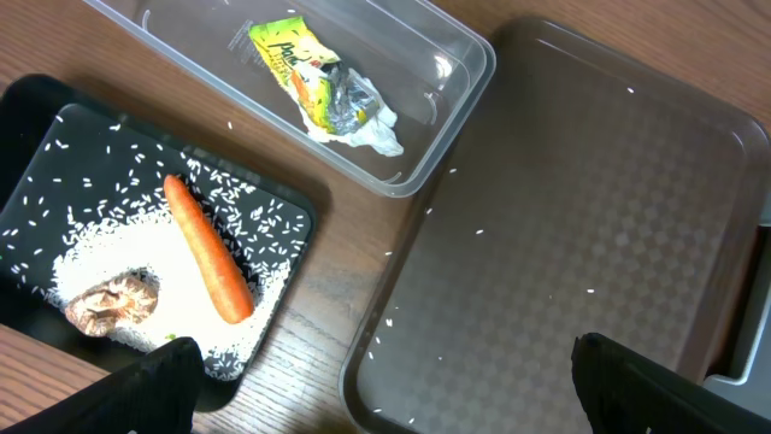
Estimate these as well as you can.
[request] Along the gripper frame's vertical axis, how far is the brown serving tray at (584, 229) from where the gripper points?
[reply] Down: 9.8 centimetres.
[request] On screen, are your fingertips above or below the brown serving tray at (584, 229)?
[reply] Below.
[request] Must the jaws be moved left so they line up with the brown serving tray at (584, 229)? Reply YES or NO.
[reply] NO.
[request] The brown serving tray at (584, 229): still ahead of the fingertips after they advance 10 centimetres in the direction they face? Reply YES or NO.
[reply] YES.
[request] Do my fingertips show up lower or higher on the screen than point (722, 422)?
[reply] Higher.
